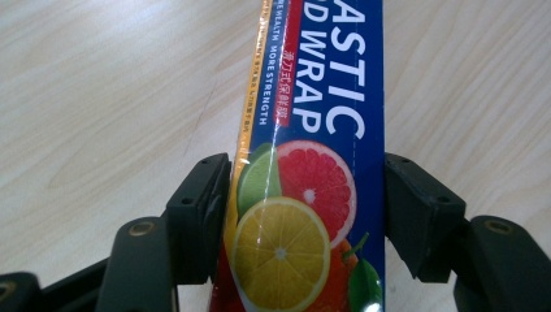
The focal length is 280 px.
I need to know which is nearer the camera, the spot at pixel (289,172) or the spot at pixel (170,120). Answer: the spot at pixel (289,172)
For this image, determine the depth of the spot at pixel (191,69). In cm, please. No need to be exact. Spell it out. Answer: fifteen centimetres
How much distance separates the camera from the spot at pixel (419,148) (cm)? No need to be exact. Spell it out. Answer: fifteen centimetres
